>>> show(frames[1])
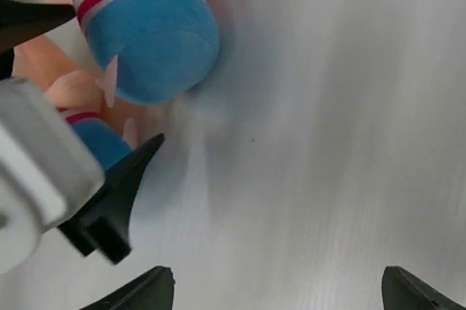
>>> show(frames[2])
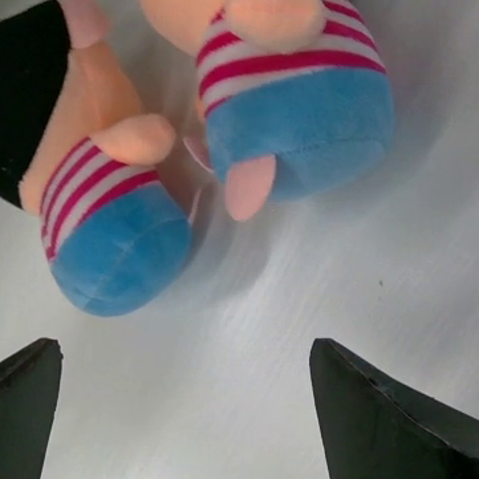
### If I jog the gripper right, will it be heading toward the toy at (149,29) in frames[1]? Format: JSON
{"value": false}

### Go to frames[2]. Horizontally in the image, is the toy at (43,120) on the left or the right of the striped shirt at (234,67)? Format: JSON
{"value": "left"}

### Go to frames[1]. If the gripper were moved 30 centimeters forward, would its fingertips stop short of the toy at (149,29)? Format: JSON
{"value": false}

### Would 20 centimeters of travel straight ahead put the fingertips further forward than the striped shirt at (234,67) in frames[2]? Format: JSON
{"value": true}

